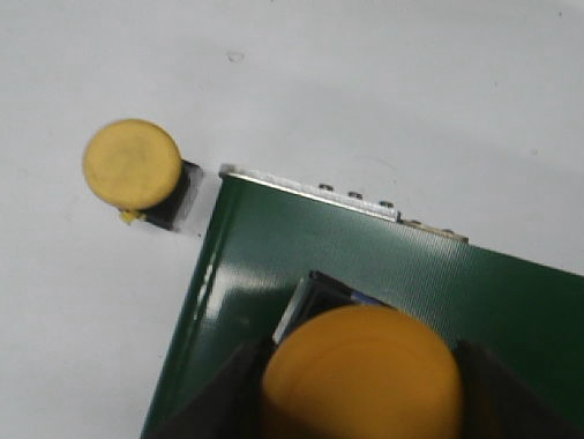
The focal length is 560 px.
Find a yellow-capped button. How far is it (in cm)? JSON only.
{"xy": [133, 164], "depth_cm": 22.9}
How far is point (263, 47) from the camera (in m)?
0.319
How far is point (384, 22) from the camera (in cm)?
33.1
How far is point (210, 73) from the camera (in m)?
0.313
